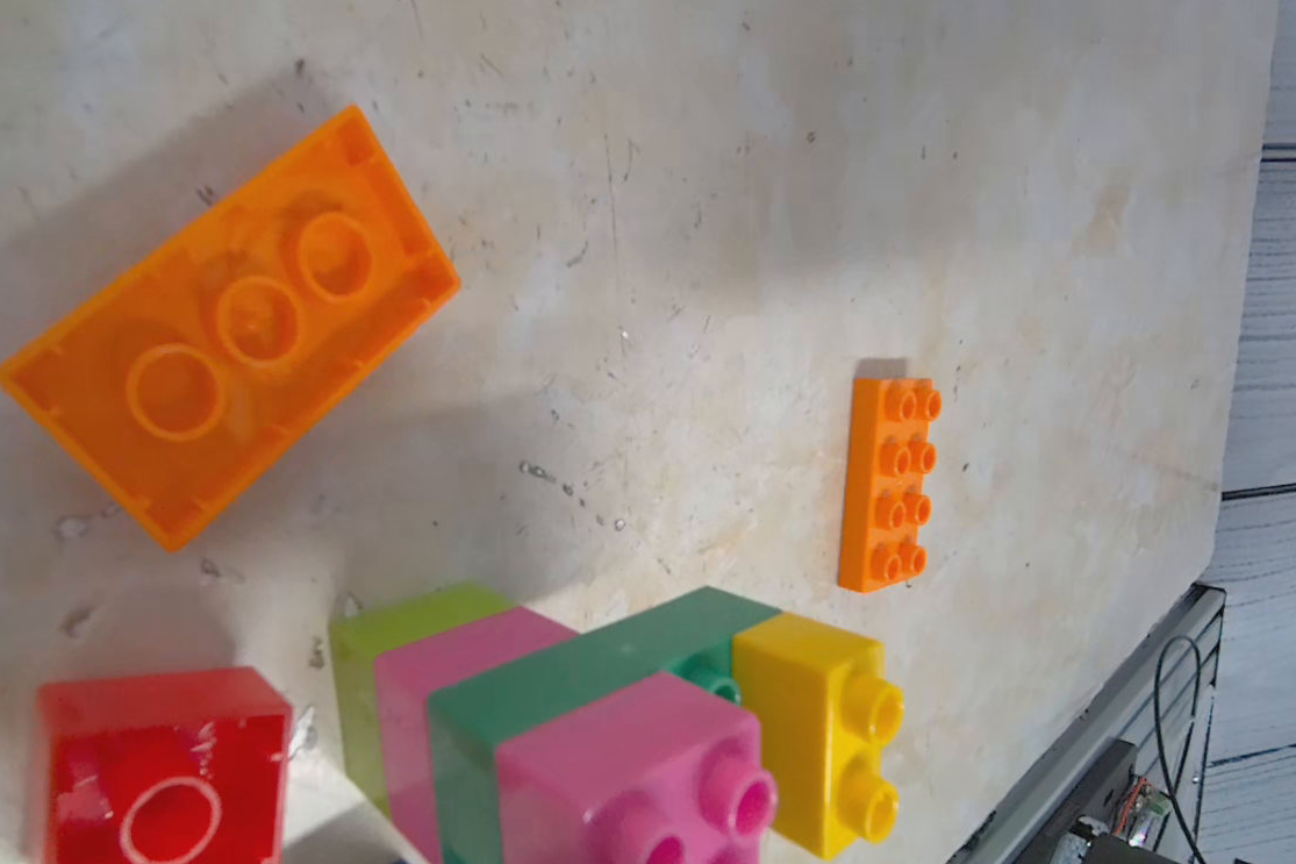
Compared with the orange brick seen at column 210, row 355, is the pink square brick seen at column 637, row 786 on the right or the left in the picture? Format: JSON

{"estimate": "right"}

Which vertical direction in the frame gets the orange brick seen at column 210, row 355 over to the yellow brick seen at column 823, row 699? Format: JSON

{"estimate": "down"}

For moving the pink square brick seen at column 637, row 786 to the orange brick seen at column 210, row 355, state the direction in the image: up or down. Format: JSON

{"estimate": "up"}

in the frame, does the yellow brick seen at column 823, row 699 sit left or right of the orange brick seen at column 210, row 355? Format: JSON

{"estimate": "right"}

